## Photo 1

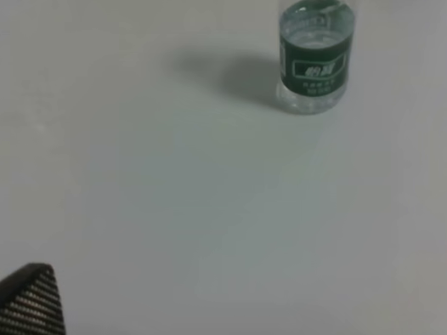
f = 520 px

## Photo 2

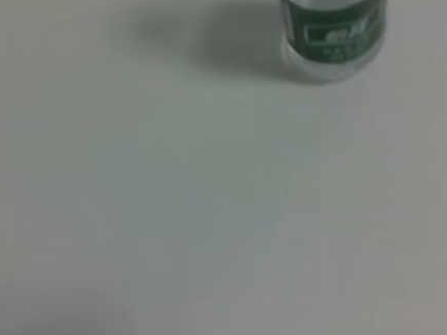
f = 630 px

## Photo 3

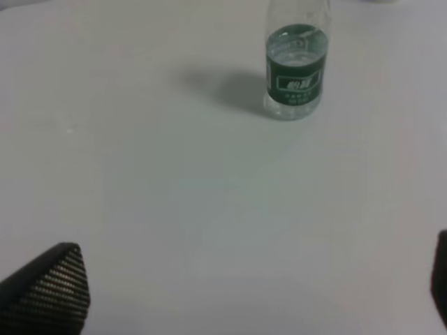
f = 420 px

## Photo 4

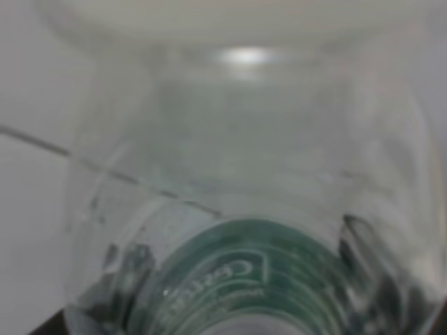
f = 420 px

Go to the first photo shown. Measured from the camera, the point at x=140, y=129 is 47.2 cm away.
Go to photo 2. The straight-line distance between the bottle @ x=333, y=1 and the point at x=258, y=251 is 13.4 cm.
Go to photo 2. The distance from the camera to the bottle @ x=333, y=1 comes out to 30.6 cm.
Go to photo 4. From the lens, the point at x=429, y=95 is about 29.8 cm away.
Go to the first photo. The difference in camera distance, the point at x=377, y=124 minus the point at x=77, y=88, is -7.8 cm.
